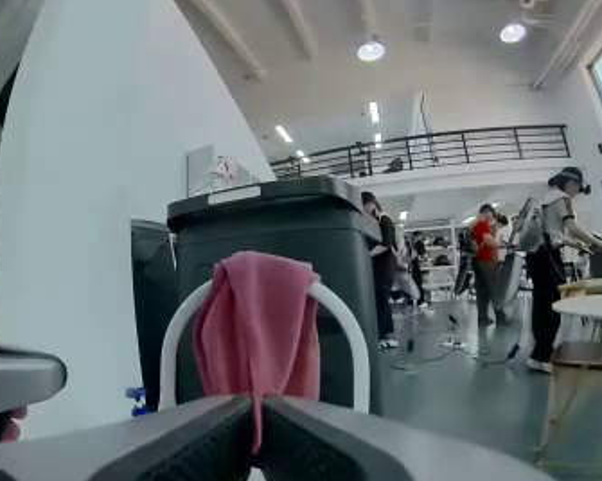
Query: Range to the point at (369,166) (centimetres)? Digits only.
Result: 572.5
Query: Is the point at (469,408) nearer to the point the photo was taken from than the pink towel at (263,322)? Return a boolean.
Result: False
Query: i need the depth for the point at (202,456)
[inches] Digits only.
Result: 2.5
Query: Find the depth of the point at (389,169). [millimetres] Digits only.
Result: 5689
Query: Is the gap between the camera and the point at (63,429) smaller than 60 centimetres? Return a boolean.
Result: True
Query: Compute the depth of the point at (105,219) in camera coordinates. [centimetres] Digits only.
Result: 46.0
